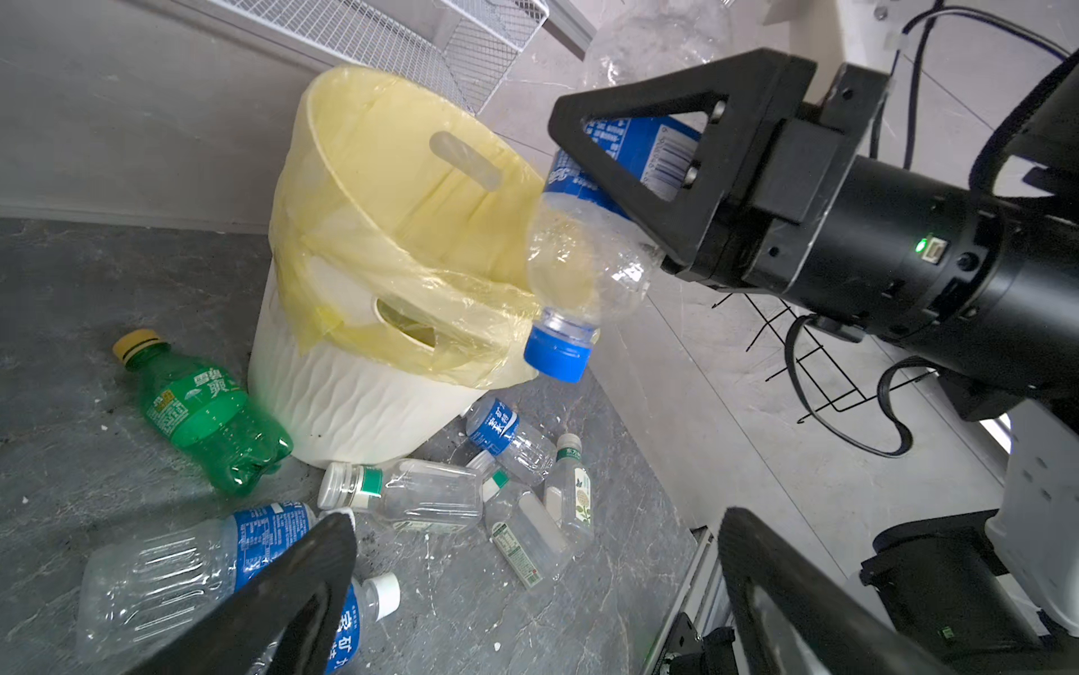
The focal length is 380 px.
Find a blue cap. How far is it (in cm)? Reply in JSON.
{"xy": [556, 357], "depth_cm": 16.1}
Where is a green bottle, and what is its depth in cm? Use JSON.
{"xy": [193, 401], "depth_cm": 31.1}
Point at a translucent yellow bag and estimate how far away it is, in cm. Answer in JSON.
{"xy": [391, 212], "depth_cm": 44.1}
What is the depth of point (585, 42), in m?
0.575
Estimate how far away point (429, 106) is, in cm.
37.5
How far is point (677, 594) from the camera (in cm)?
62.2
